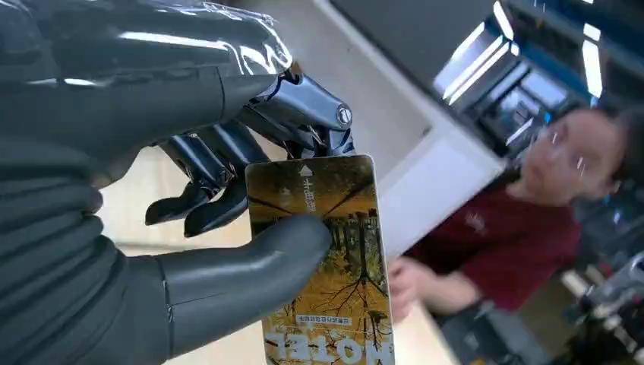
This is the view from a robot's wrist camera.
Q: How far into the scene is point column 455, row 136, counting from the camera?
A: Estimated at 376mm.
